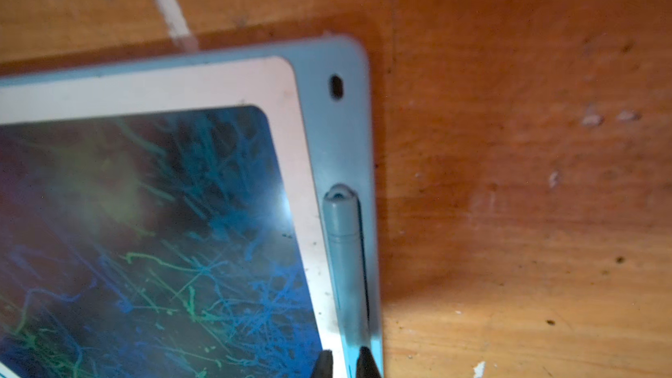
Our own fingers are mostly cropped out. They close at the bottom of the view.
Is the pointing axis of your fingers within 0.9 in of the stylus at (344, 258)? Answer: No
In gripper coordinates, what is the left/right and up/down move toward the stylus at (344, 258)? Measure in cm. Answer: 0.2 cm left / 3.8 cm up
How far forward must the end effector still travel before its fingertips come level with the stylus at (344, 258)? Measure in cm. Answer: 0.6 cm
